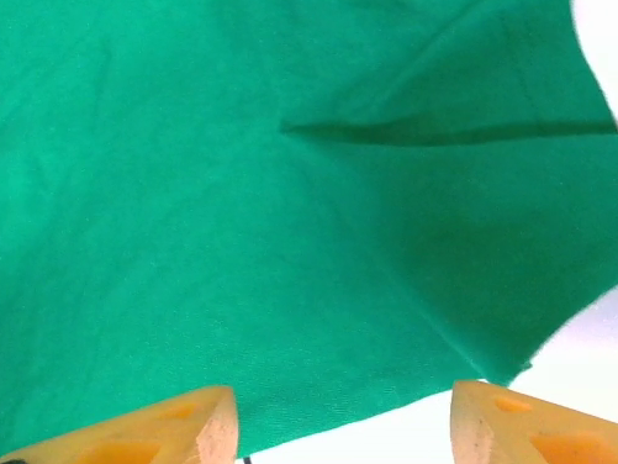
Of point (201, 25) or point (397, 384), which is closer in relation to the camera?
point (397, 384)

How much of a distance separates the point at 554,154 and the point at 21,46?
269 millimetres

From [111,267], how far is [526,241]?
0.173 metres

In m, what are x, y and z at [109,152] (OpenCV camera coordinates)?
(-0.092, -0.037, 0.229)

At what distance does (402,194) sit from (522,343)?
0.061m

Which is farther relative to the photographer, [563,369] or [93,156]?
[93,156]

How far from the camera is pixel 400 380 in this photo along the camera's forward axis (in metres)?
0.164

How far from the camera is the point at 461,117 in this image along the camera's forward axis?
16.1 centimetres

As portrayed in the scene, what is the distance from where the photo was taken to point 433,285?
0.159 m

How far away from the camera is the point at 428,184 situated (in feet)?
0.530

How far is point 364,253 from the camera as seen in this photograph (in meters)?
0.170

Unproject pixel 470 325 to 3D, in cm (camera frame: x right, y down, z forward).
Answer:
(5.2, 3.0, 15.3)

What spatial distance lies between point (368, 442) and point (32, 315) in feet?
0.566

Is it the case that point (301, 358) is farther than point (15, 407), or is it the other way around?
point (15, 407)

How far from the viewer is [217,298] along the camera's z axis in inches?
7.71

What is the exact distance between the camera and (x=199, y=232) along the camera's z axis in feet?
0.667

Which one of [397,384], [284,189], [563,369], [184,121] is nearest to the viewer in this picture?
[563,369]

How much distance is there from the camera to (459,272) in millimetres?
156

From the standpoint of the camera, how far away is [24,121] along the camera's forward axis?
0.846ft

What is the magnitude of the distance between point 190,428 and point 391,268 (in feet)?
0.340

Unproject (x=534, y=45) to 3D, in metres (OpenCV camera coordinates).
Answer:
(0.073, -0.060, 0.152)

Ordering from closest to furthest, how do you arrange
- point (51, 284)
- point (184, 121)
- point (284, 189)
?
point (284, 189)
point (184, 121)
point (51, 284)

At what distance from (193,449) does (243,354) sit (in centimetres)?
11.9
